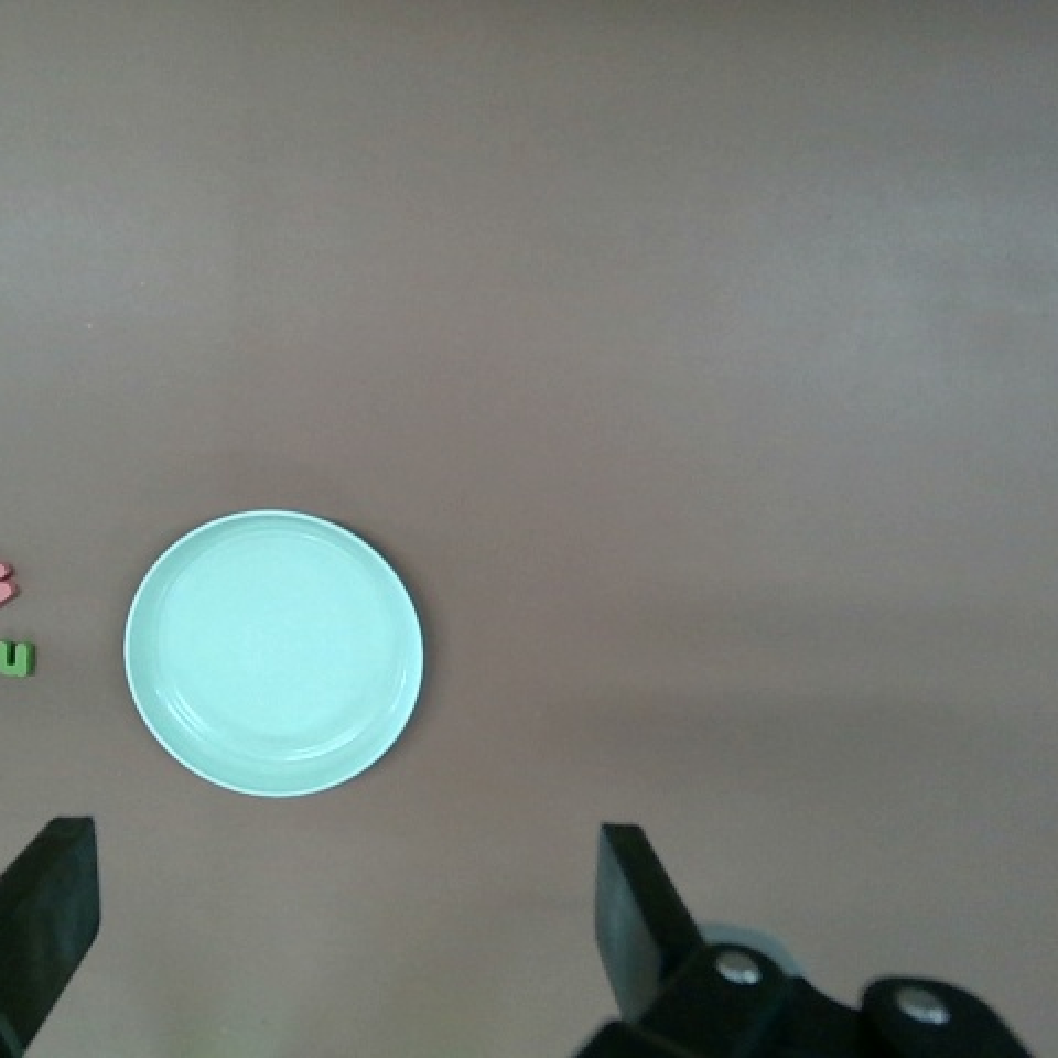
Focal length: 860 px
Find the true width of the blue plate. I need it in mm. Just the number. 198
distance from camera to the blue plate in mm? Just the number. 586
